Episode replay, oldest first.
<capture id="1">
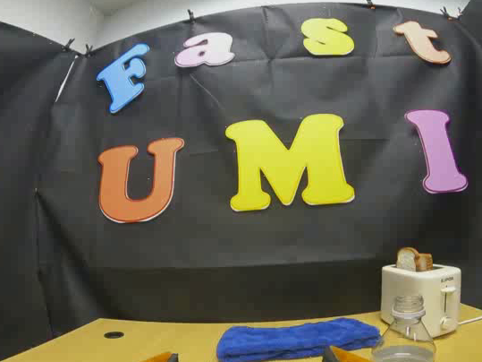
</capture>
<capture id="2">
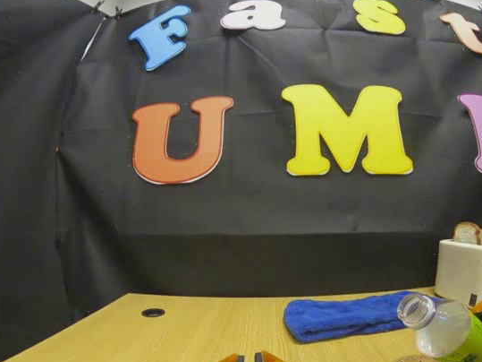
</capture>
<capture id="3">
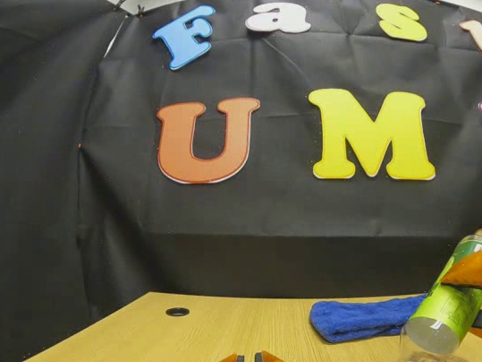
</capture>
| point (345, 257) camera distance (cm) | 64 |
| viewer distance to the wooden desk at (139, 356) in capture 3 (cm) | 32 |
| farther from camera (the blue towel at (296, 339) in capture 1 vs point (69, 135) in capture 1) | point (69, 135) in capture 1 |
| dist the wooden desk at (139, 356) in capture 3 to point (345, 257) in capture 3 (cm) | 53 |
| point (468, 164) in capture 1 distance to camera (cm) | 66 |
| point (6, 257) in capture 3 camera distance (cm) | 52 |
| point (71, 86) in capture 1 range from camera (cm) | 106 |
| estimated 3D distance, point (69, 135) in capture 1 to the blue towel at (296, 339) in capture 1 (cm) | 107 |
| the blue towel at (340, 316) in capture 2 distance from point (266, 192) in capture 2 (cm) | 39 |
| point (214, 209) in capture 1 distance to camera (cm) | 78 |
